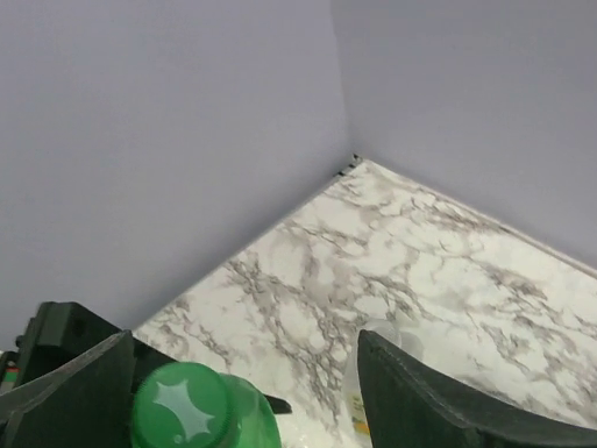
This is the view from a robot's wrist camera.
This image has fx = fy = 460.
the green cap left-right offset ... left 1.6 centimetres
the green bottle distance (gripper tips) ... 3.4 centimetres
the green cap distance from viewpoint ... 12.6 centimetres
